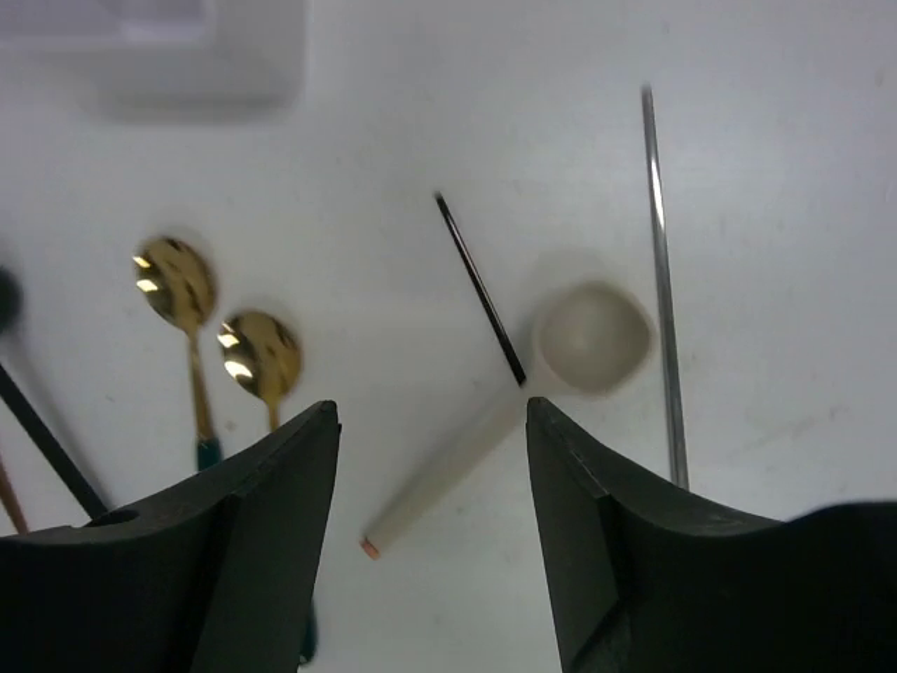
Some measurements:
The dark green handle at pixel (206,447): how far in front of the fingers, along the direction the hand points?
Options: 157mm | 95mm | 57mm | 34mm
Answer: 57mm
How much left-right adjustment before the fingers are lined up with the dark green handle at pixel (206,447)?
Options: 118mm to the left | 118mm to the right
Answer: 118mm to the left
